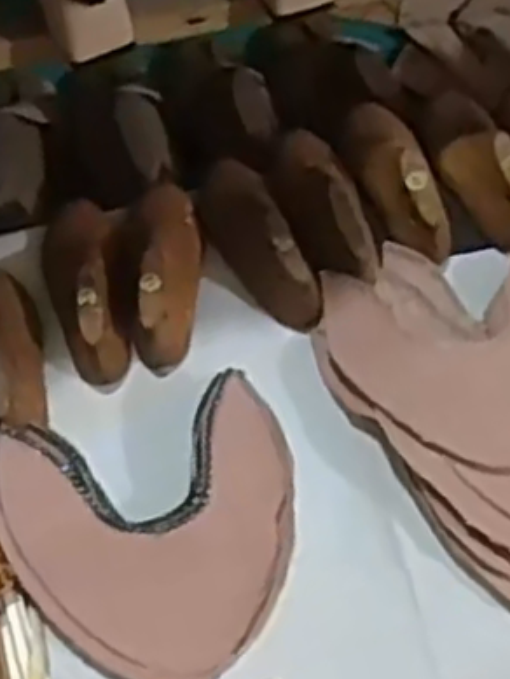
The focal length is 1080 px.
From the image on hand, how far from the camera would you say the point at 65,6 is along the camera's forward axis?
2.163 ft

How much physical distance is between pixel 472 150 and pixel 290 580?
315mm

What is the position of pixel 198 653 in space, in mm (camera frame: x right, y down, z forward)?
(-33, 184, 622)

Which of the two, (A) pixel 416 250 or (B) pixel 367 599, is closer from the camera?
(B) pixel 367 599

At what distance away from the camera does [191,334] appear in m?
0.731

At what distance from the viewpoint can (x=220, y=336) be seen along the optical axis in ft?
2.402

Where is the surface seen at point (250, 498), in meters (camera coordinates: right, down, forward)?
(-0.003, 0.096, 0.648)

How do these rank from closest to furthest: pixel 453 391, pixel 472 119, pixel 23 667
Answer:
pixel 23 667, pixel 453 391, pixel 472 119

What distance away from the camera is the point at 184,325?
0.708m

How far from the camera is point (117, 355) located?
708 millimetres

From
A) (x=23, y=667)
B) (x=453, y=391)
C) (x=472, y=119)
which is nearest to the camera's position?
(x=23, y=667)

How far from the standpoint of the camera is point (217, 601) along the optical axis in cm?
63.2

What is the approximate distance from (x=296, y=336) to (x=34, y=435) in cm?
18.4

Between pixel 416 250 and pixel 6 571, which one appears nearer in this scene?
pixel 6 571

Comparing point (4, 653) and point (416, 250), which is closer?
point (4, 653)

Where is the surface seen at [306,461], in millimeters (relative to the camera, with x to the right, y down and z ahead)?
(33, 78, 685)

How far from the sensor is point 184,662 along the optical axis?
620 millimetres

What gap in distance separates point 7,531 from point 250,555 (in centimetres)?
14.3

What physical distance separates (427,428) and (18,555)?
0.257 m

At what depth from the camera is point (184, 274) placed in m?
0.722

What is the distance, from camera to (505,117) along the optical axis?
770 mm

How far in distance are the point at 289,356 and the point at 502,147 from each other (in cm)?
19.7

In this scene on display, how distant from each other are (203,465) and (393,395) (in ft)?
0.416
